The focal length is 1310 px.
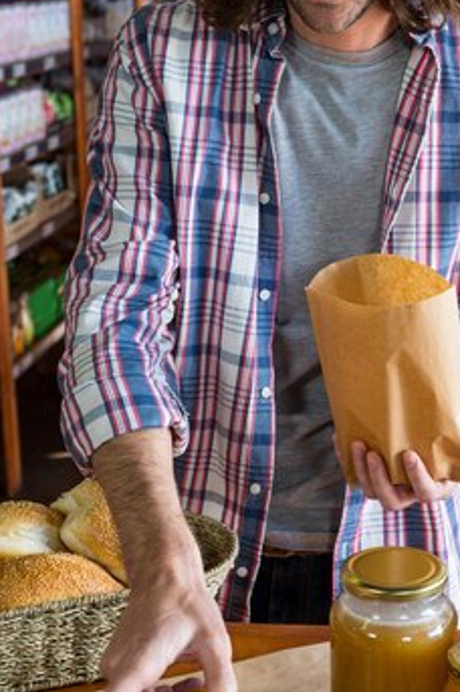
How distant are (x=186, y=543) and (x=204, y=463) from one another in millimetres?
524

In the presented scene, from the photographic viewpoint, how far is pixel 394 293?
1.24 m

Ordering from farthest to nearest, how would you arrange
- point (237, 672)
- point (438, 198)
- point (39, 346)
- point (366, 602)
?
1. point (39, 346)
2. point (438, 198)
3. point (237, 672)
4. point (366, 602)

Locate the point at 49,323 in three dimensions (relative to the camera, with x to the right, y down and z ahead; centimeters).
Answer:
(-74, -9, 540)

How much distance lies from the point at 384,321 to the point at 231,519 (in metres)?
0.59

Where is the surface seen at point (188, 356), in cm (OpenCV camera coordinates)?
(-5, 1, 173)

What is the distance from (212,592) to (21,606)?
0.21 meters

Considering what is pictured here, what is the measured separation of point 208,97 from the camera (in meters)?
1.68

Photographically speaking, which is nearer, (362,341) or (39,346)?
(362,341)

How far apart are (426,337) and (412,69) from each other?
0.55 m

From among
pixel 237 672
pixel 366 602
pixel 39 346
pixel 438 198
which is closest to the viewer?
pixel 366 602

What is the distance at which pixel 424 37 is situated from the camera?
5.44 feet

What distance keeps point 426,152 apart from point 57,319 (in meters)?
3.97

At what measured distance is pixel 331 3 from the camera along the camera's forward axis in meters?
1.54

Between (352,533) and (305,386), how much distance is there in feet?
0.66

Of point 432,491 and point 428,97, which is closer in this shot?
point 432,491

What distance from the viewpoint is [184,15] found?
172 centimetres

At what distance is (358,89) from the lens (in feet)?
5.55

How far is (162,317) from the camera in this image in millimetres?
1644

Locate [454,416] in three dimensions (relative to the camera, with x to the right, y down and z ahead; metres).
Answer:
(0.22, 0.07, 1.30)

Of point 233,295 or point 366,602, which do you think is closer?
point 366,602

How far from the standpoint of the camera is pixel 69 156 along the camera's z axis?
581 cm

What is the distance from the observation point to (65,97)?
18.2ft
